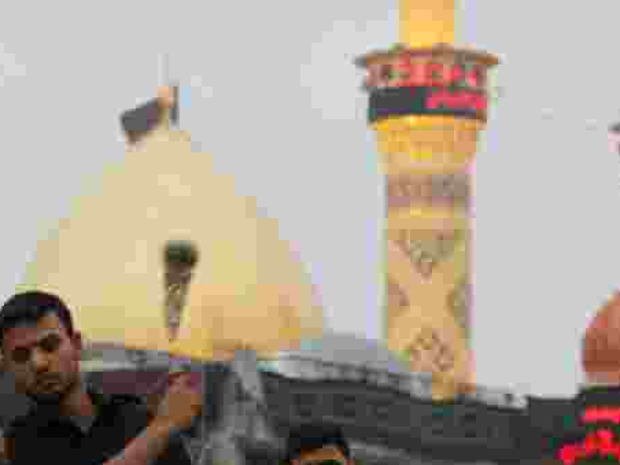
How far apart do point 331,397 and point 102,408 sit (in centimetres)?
6901

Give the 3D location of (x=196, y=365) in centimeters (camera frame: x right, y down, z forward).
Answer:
(-188, 221, 6596)

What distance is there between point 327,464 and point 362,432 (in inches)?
2717

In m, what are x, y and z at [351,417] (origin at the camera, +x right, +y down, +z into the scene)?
(0.83, 3.69, 79.14)

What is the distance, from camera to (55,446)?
29.5 feet

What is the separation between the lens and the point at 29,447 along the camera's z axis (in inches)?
354

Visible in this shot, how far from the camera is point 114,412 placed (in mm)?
9092

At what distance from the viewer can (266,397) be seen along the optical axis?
74.3 metres

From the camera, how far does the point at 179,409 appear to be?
8.45 m

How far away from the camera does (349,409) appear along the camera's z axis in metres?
79.0

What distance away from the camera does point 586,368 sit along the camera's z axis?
78.7 m

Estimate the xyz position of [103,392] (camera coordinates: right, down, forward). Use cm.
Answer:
(-48, 37, 925)

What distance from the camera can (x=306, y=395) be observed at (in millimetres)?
77078

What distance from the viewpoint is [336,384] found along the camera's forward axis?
78.6m
